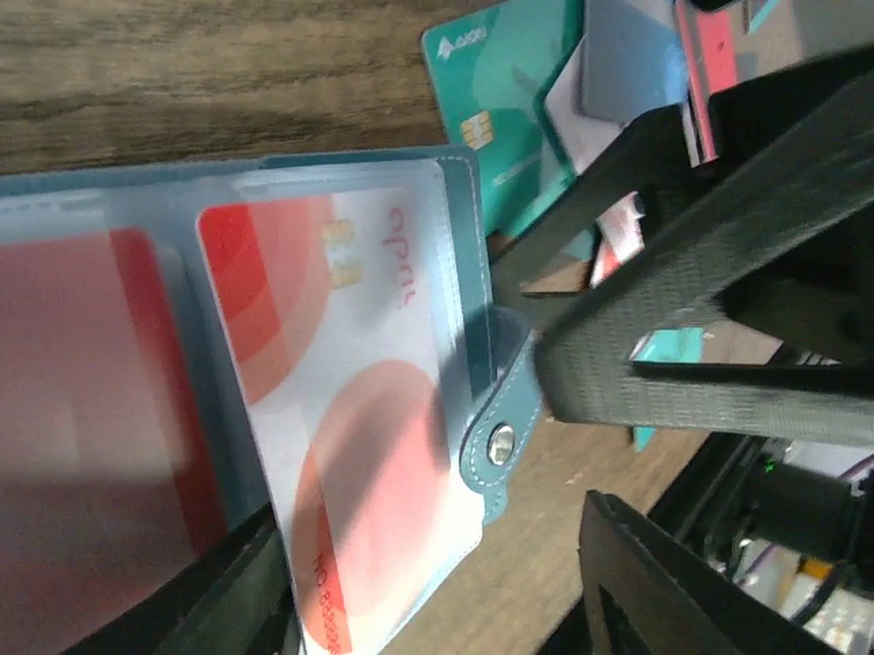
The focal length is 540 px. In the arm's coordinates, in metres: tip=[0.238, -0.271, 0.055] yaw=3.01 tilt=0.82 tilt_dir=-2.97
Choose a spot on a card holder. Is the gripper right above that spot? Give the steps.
Card holder: at (168, 221)
Going straight down, the gripper lands at: (412, 509)
Gap right in the image ≈ -0.034 m
Gap up in the image ≈ 0.054 m
Image right, in the arm's axes = (cos(yaw), sin(yaw)) = (cos(3.01), sin(3.01)) = (-0.991, 0.131)
Image up, in the arm's axes = (-sin(yaw), cos(yaw)) = (-0.131, -0.991)
Move = gap right · image right + gap up · image up = -0.034 · (-0.991, 0.131) + 0.054 · (-0.131, -0.991) = (0.027, -0.058) m
New position = tip + move = (0.238, -0.271) + (0.027, -0.058) = (0.265, -0.329) m
Length of the move = √(0.027² + (-0.058)²) = 0.064 m
Lined up (within 0.02 m)? 0.064 ≥ 0.02, so no
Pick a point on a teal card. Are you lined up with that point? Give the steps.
Teal card: at (496, 60)
Going straight down, the gripper lands at: (412, 509)
Gap right in the image ≈ 0.060 m
Gap up in the image ≈ 0.096 m
Image right, in the arm's axes = (cos(yaw), sin(yaw)) = (cos(3.01), sin(3.01)) = (-0.991, 0.131)
Image up, in the arm's axes = (-sin(yaw), cos(yaw)) = (-0.131, -0.991)
Move = gap right · image right + gap up · image up = 0.060 · (-0.991, 0.131) + 0.096 · (-0.131, -0.991) = (-0.072, -0.087) m
New position = tip + move = (0.238, -0.271) + (-0.072, -0.087) = (0.166, -0.358) m
Length of the move = √((-0.072)² + (-0.087)²) = 0.113 m
Lined up (within 0.02 m)? 0.113 ≥ 0.02, so no
